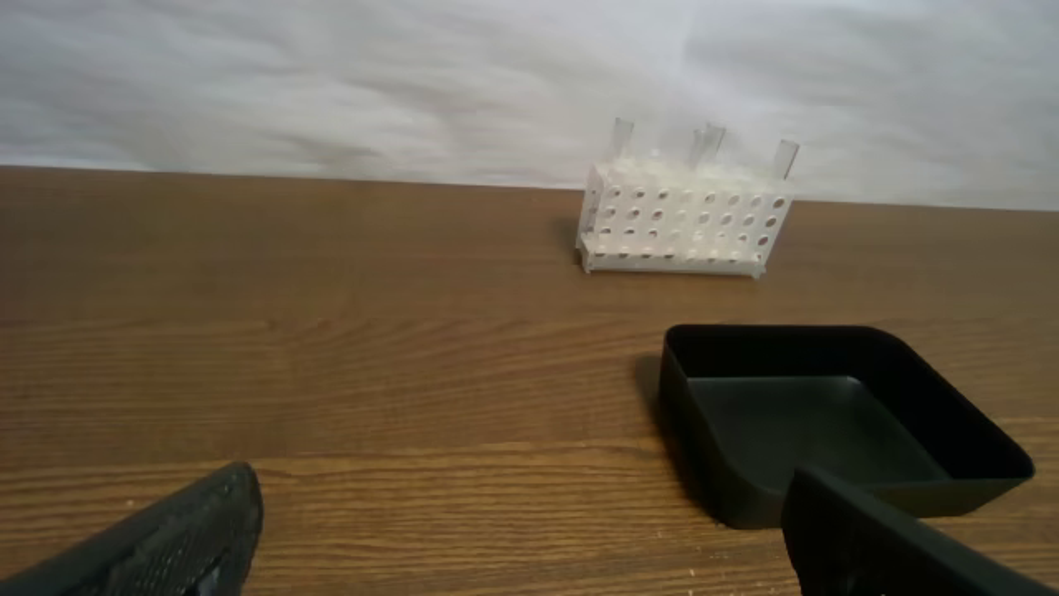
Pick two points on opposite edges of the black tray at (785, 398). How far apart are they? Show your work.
Physical size ≈ 18.9 cm
Edges: (677, 427), (996, 427)
Size in pixels = 996 − 677 = 319 px
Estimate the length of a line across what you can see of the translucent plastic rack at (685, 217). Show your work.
Physical size ≈ 18.2 cm
Edges: (584, 194), (787, 208)
Size in pixels = √((787 − 584)² + (208 − 194)²) = 203 px
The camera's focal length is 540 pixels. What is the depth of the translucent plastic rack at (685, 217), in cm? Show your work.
Depth = focal length × physical size ÷ size in pixels = 540 × 18.2 ÷ 203 = 48.4 cm
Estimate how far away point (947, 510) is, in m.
0.302
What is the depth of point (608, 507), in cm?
28.9
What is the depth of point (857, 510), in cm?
7.6
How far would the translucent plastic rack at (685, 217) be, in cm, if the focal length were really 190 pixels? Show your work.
Depth = focal length × physical size ÷ size in pixels = 190 × 18.2 ÷ 203 = 17.0 cm
